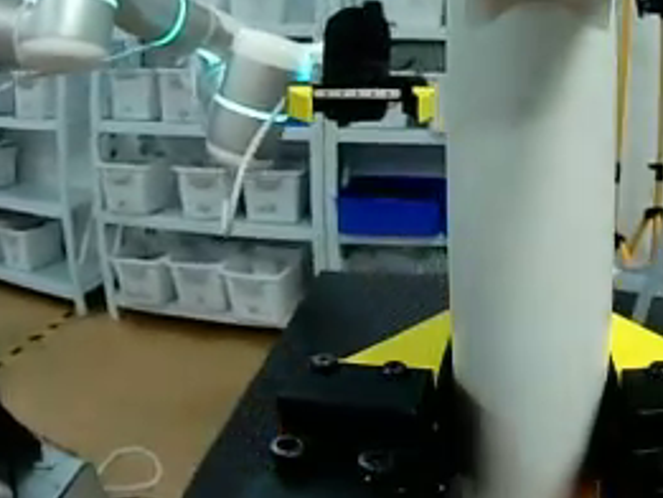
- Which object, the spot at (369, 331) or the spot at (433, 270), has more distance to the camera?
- The spot at (433, 270).
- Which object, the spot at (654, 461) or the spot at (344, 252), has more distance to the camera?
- The spot at (344, 252).
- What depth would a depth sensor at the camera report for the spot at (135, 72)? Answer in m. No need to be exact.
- 2.3 metres.
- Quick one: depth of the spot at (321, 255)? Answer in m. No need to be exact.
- 2.3 metres.
